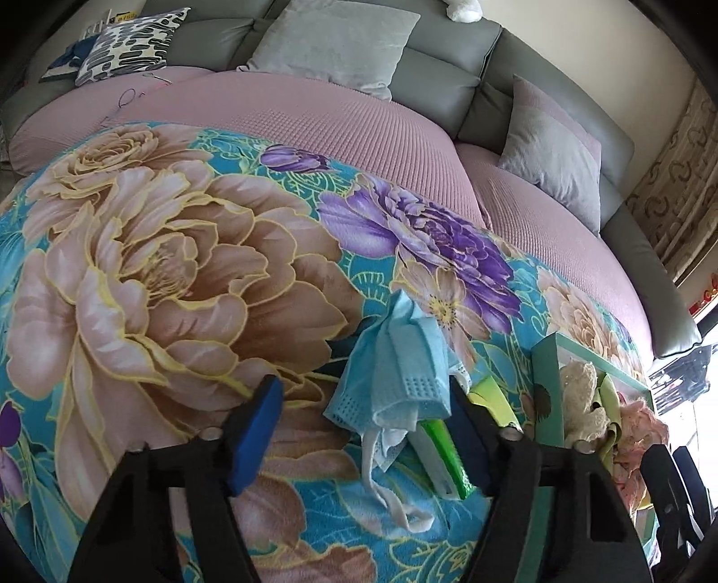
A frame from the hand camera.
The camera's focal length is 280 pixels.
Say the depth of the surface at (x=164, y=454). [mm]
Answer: 61mm
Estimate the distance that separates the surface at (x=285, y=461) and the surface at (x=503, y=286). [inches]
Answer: 9in
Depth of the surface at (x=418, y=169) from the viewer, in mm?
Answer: 339mm
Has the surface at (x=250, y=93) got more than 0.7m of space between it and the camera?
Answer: no
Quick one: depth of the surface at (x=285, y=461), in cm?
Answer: 11cm
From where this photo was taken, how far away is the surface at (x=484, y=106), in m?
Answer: 0.62m
